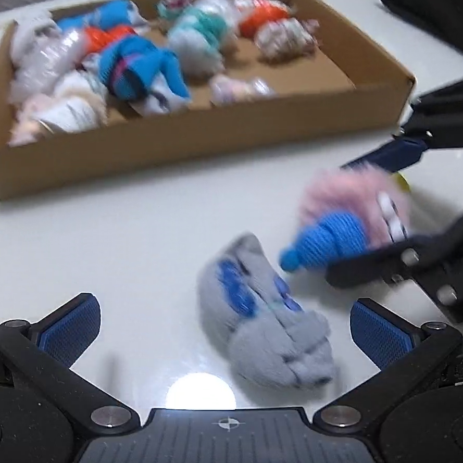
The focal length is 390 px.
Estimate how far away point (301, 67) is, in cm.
35.4
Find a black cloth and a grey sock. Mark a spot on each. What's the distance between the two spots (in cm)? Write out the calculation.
Black cloth: at (459, 12), depth ≈ 42.1 cm
Grey sock: at (276, 344), depth ≈ 15.4 cm
Difference in the image plane ≈ 44.7 cm
Depth difference = 42.1 - 15.4 = 26.7 cm
Distance = √(difference in the image plane² + depth difference²) = √(44.7² + 26.7²) = 52.1 cm
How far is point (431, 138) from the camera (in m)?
0.198
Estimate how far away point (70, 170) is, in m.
0.241
